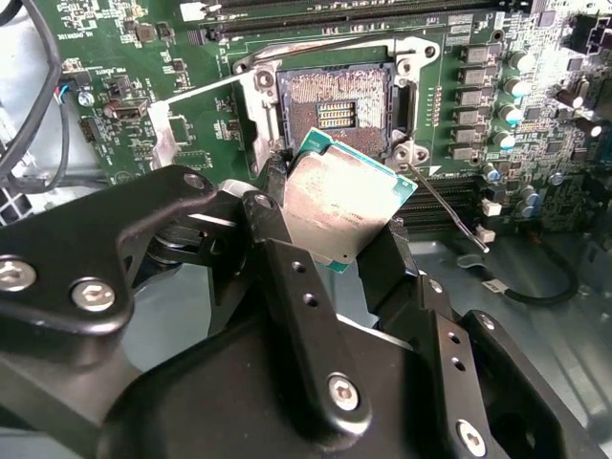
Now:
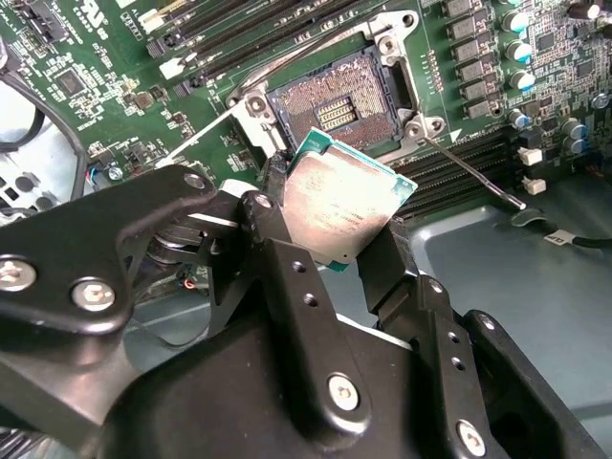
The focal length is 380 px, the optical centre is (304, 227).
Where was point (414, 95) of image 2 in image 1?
[413, 121]
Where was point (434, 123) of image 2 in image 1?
[419, 153]
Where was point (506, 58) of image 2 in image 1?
[497, 116]
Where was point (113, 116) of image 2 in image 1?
[105, 37]
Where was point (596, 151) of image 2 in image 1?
[539, 220]
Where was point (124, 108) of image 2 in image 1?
[121, 34]
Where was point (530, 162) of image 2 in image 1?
[489, 213]
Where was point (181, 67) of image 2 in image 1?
[202, 14]
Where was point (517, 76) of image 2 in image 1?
[501, 136]
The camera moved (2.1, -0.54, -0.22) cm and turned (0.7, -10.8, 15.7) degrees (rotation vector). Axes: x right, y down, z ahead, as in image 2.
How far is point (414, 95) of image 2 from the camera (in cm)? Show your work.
In image 1: (413, 121)
Lens distortion: small
Without the rotation = (413, 121) rotated by (-0.7, 10.8, -15.7) degrees = (459, 82)
Parallax in x = 459 − 414 = 45 px
Pixels from centre = 459 − 304 = 155 px
Depth = (focal length × move right − pixels from centre × move ahead) / parallax = (380 × 2.1 − 155 × (-0.22)) / 45 = (798 − (-34.1)) / 45 = 832.1 / 45 = 18.5 cm
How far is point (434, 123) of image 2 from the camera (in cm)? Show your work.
In image 1: (419, 153)
Lens distortion: small
Without the rotation = (419, 153) rotated by (-0.7, 10.8, -15.7) degrees = (475, 112)
Parallax in x = 475 − 434 = 41 px
Pixels from centre = 475 − 304 = 171 px
Depth = (focal length × move right − pixels from centre × move ahead) / parallax = (380 × 2.1 − 171 × (-0.22)) / 41 = (798 − (-37.62)) / 41 = 835.62 / 41 = 20.4 cm
